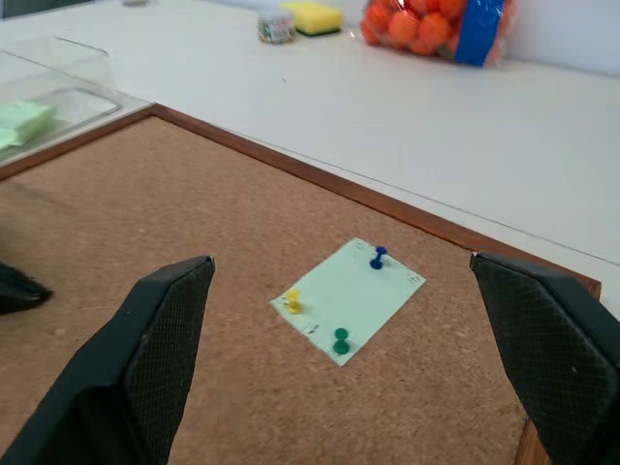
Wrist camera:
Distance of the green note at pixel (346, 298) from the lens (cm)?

20.3

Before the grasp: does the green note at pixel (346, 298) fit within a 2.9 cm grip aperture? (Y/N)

N

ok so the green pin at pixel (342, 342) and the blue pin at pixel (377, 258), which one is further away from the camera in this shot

blue pin

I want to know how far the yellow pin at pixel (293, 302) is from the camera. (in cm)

19.9

